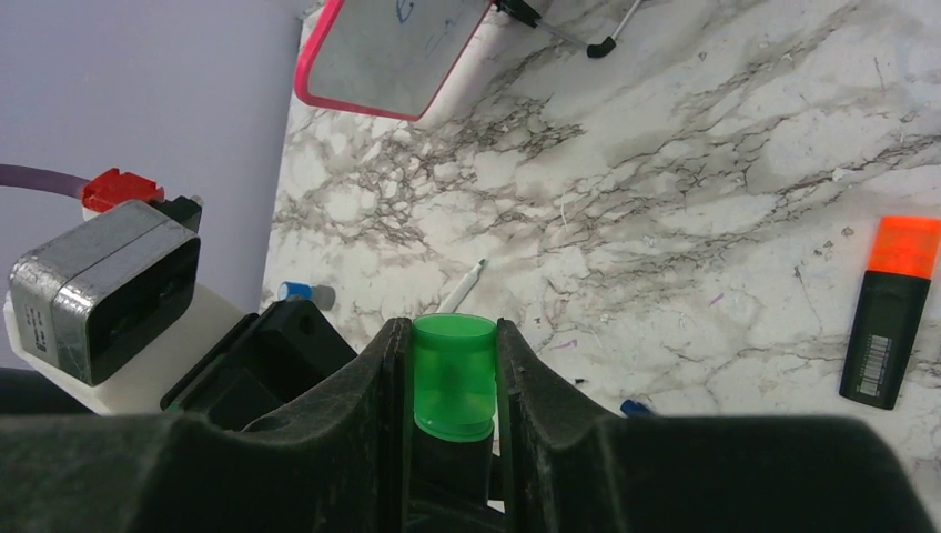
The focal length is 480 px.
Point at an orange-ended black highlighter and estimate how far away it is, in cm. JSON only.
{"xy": [890, 322], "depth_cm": 25.7}
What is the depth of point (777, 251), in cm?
30.9
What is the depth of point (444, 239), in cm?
50.8
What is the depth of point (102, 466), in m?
0.032
